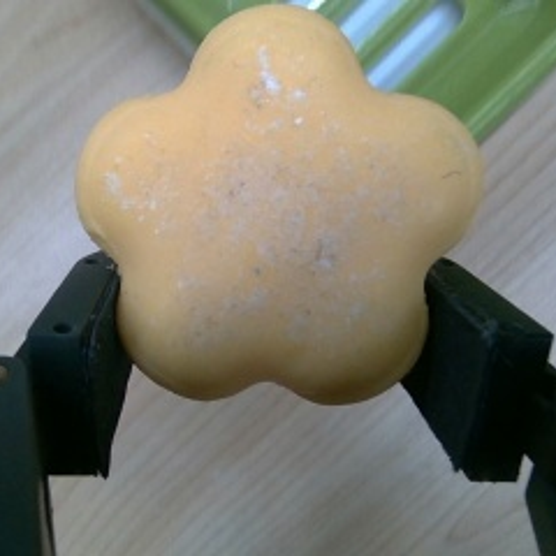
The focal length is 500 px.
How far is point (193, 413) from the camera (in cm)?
17.8
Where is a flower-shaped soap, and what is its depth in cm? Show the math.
Pixel: (281, 181)
Endpoints: (153, 379), (373, 89)
Apparent size = sqrt((373 - 153)^2 + (379 - 89)^2) = 364 px
Real size ≈ 5.8 cm
Distance = focal length * real size / apparent size = 500 * 5.8 / 364 = 8.0 cm
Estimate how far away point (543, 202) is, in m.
0.163
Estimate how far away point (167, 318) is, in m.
0.079
